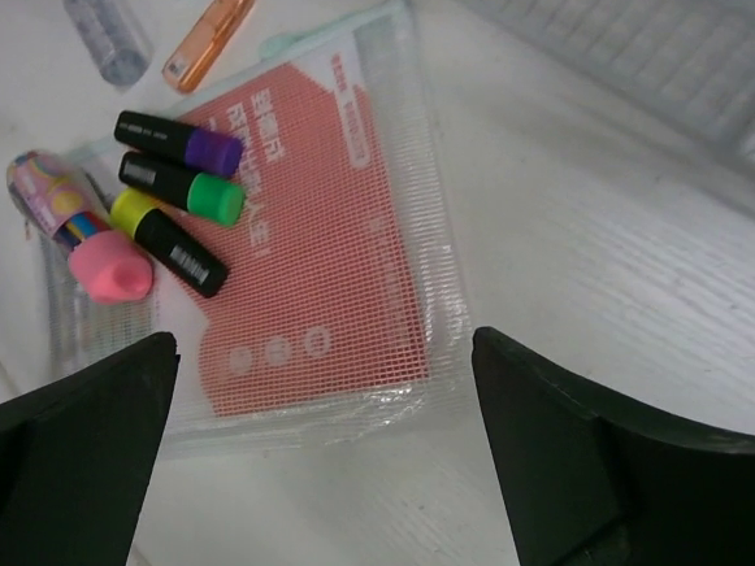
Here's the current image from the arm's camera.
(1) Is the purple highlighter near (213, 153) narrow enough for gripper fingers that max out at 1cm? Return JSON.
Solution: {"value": false}
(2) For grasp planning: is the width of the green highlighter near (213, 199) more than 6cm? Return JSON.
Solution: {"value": false}
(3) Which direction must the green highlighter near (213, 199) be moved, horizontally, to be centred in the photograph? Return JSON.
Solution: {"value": "right"}
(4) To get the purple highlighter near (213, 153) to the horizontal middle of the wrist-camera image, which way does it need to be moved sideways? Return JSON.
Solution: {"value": "right"}
